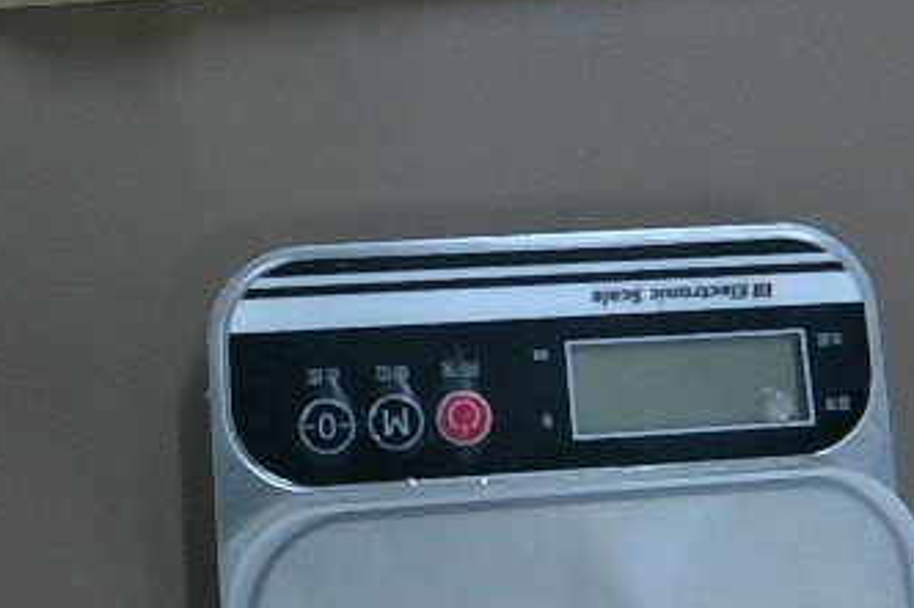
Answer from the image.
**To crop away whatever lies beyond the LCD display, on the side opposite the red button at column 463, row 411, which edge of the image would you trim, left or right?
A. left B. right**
B

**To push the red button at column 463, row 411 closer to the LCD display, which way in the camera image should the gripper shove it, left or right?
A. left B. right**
B

